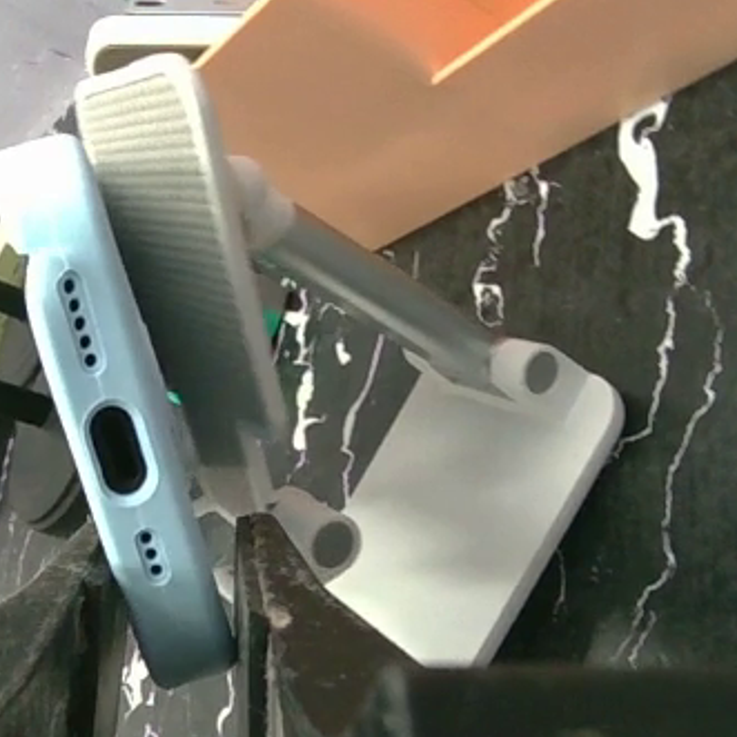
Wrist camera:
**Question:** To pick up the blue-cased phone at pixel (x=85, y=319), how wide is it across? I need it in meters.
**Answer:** Approx. 0.014 m.

